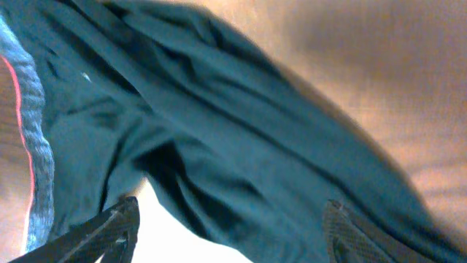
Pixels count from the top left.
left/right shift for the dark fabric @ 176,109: left by 6 cm
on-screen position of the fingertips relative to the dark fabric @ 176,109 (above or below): below
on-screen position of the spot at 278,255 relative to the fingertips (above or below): below
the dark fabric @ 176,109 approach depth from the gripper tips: 15 cm
